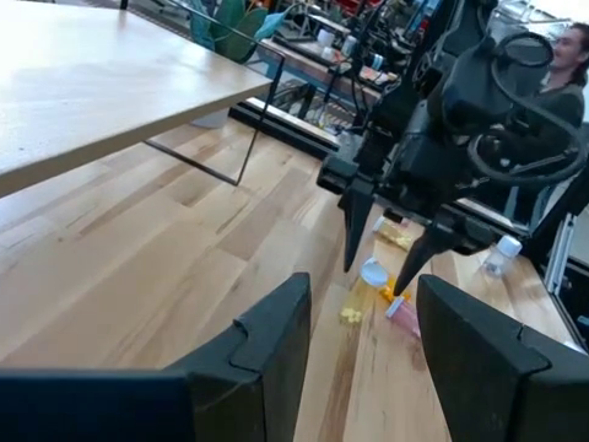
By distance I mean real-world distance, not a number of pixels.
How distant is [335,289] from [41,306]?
260mm

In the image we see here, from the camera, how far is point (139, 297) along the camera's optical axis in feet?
1.083

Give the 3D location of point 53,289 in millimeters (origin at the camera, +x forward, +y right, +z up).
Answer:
(309, -176, -50)

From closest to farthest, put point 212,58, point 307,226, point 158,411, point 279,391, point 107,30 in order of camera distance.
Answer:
point 158,411 < point 279,391 < point 107,30 < point 212,58 < point 307,226

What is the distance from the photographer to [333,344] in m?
0.358

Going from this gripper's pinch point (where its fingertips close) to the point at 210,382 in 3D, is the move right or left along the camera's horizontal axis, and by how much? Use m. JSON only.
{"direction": "left", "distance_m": 0.030}

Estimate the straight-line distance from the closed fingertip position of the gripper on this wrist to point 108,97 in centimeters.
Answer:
23.2

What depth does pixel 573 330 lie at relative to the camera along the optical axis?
54.2cm

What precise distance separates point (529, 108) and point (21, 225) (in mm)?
430

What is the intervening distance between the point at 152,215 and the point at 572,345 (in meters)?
0.563

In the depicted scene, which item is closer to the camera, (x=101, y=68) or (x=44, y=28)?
(x=101, y=68)

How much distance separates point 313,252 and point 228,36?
0.351 m

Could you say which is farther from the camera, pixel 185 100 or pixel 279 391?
pixel 185 100

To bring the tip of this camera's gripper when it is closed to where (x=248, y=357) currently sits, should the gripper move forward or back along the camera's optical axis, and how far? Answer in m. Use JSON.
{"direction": "back", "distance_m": 0.045}

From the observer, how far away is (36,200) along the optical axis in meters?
0.383

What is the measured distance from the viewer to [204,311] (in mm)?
342

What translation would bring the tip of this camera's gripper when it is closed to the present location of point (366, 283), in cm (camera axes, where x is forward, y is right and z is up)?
(34.9, 6.3, -5.2)

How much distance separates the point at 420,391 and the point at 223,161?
410mm

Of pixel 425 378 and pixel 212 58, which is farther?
pixel 212 58

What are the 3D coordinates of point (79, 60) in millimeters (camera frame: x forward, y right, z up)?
(300, -153, 114)

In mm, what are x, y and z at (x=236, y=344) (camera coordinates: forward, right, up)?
(67, -10, -21)

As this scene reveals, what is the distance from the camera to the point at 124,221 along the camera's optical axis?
0.402m

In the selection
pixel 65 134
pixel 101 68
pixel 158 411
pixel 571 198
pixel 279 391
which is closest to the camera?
pixel 158 411

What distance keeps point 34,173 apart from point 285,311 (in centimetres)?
15.8

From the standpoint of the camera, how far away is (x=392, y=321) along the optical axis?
41.7 cm

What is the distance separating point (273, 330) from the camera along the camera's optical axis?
7.2 cm

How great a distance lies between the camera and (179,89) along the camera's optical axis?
1.082ft
